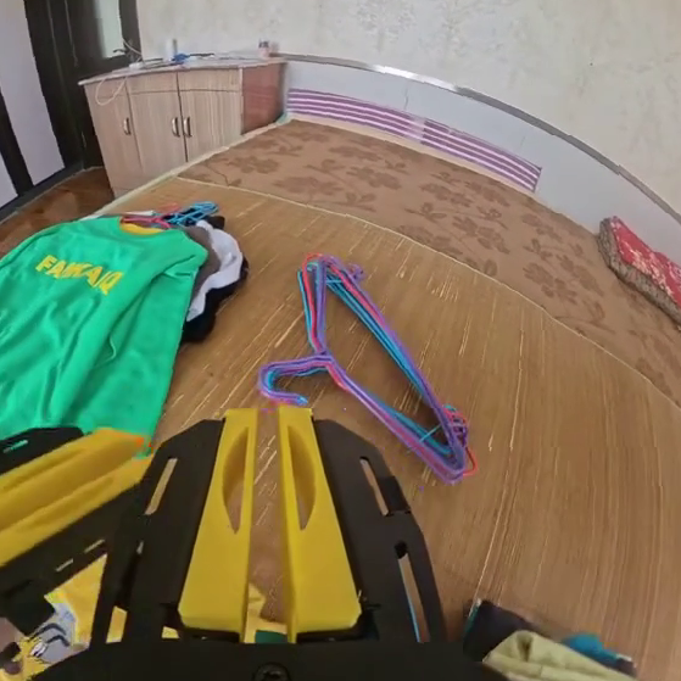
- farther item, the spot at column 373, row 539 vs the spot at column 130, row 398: spot at column 130, row 398
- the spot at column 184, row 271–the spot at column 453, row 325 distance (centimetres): 68.3
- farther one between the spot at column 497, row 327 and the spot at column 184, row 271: spot at column 497, row 327
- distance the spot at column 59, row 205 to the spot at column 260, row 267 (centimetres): 323.9
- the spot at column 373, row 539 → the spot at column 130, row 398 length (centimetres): 62.3
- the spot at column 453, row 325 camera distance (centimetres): 91.3
